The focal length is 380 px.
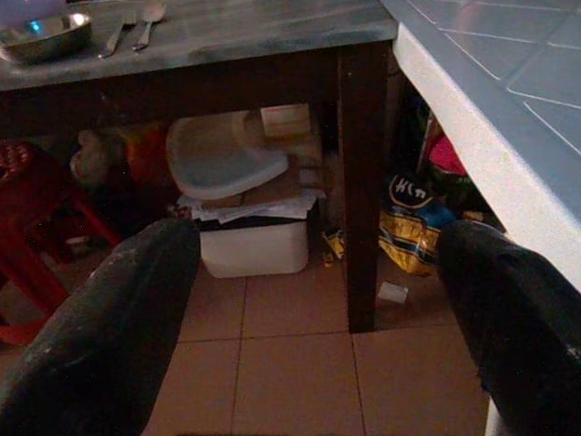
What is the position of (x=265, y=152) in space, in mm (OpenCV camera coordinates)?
(-66, -167, 982)

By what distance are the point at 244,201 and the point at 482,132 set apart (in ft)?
2.38

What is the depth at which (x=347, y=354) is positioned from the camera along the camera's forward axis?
882mm

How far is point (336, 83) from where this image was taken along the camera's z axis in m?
0.49

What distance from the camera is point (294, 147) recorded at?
1001 millimetres

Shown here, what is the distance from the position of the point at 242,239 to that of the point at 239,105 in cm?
50.0

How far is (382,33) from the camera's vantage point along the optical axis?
0.43 m

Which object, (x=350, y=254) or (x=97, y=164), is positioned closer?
(x=350, y=254)

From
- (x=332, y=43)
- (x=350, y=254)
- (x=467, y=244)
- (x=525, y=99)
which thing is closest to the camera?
(x=467, y=244)

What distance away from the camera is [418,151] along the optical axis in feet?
3.28

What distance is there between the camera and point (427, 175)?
1018 mm

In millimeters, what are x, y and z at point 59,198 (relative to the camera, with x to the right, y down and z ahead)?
(-537, -45, 879)

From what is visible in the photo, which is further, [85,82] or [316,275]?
[316,275]

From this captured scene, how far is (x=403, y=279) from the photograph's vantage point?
100.9 cm

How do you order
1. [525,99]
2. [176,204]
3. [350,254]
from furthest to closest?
[176,204] > [350,254] > [525,99]

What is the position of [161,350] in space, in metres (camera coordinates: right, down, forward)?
(-0.026, 0.026, 0.076)

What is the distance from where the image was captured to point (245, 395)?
2.773 feet

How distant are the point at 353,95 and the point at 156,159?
73.8 cm

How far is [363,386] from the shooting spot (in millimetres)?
825

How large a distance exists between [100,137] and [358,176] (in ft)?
2.75

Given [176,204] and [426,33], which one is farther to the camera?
[176,204]

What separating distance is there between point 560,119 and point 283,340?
0.81m

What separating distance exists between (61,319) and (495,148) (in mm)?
233
